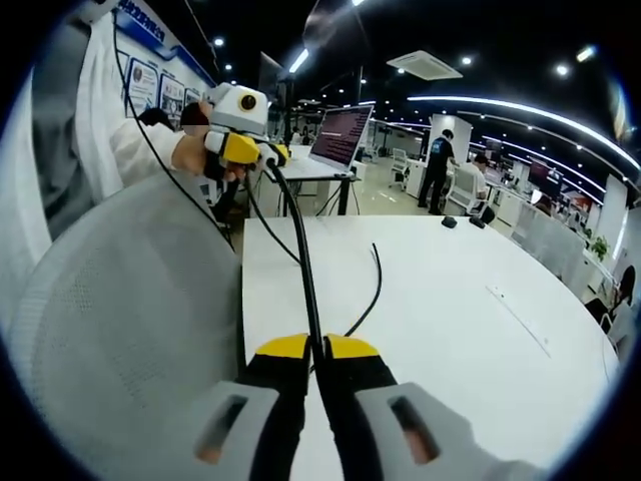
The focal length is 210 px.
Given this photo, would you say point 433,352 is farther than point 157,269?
Yes

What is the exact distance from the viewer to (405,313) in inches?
13.99

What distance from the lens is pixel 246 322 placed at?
0.306 metres

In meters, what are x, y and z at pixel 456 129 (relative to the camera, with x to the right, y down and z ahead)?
(3.965, -3.305, 4.587)

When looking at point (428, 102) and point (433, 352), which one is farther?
point (428, 102)

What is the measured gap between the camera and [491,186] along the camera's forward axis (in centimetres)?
264.7

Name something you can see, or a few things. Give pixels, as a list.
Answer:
- cable (301,252)

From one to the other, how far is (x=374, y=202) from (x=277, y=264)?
3475 mm

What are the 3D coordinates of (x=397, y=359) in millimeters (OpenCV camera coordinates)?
(115, 174, 268)

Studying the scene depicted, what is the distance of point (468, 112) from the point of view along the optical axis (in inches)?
157.55

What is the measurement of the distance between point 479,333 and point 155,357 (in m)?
0.513

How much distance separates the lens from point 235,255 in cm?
44.3

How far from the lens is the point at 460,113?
431.7cm

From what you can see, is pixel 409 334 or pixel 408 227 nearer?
pixel 409 334

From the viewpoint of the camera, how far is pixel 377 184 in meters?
4.930

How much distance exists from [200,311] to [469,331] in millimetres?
469

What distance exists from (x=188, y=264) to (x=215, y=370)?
15.9 cm

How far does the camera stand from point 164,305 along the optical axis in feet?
0.649
